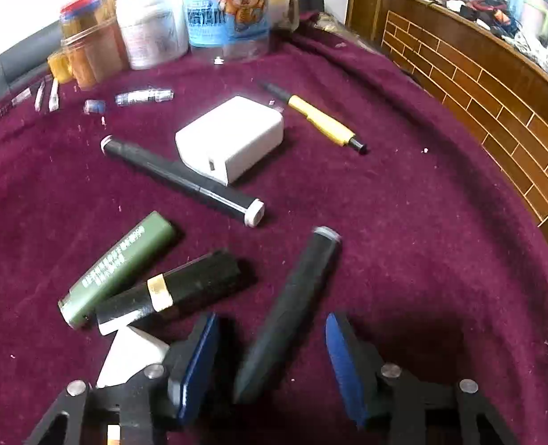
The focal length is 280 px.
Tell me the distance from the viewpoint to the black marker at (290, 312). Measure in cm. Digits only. 11.8
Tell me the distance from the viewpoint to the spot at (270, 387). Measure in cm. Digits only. 10.4
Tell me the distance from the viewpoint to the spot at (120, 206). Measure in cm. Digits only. 15.9
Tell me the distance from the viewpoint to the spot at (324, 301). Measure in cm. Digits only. 12.8
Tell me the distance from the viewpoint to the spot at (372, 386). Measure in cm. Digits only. 6.3
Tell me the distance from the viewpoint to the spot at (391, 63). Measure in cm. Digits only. 26.4
